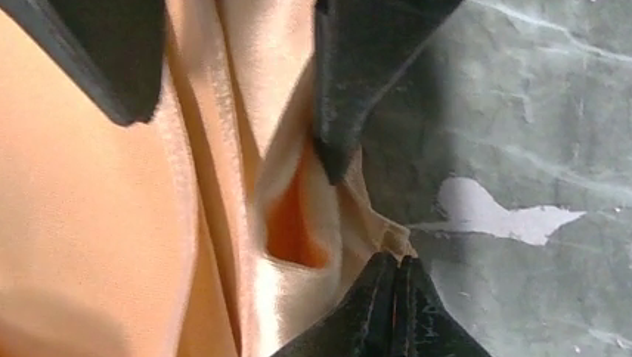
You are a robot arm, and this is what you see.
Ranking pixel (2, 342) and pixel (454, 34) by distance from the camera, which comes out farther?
Pixel (2, 342).
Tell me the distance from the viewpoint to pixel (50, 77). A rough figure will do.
177 millimetres.
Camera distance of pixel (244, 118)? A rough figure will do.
157 millimetres.
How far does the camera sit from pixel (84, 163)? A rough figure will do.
179 millimetres.
